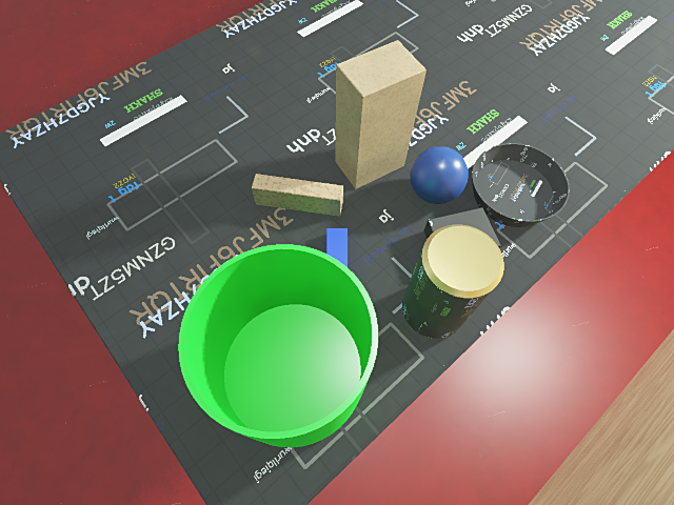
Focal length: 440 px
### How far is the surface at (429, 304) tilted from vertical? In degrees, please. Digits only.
0

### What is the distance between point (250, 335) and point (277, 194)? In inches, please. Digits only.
6.2

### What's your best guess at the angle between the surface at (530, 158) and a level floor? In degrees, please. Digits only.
71

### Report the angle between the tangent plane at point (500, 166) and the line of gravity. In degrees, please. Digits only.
89

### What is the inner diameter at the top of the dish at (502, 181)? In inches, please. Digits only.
4.2

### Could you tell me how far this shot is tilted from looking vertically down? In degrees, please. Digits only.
27

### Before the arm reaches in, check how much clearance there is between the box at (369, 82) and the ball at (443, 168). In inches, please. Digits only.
0.7

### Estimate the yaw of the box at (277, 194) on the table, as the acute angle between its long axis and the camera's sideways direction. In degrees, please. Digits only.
9

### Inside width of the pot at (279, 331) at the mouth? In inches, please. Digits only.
5.3

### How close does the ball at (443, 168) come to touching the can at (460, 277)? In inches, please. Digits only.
3.3

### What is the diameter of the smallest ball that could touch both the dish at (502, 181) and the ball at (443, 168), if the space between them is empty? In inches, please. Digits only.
0.3

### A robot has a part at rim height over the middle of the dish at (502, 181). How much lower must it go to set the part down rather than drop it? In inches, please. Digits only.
0.9

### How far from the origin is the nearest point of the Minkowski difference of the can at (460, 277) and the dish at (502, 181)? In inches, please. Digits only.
3.7

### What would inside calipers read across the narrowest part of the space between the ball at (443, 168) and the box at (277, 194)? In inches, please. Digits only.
3.0

